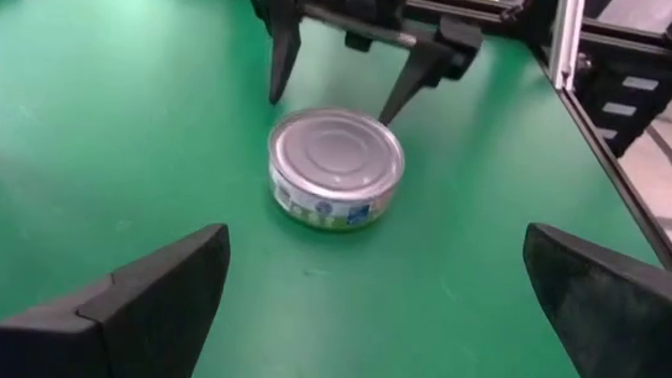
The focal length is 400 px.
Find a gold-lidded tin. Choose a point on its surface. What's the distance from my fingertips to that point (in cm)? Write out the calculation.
Where the fingertips would meet: at (382, 244), depth ~ 11.0 cm
Gold-lidded tin: at (337, 159), depth ~ 24.9 cm
Forward = object depth - fingertip depth = 24.9 - 11.0 = 13.9 cm
Right of the fingertips ~ -1.5 cm
Down from the fingertips ~ -2.8 cm
Distance = sqrt(forward**2 + right**2 + down**2) = sqrt(13.9**2 + (-1.5)**2 + (-2.8)**2) = 14.3 cm
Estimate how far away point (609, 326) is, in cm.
7.6
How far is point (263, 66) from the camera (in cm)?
36.9
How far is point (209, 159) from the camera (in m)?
0.274
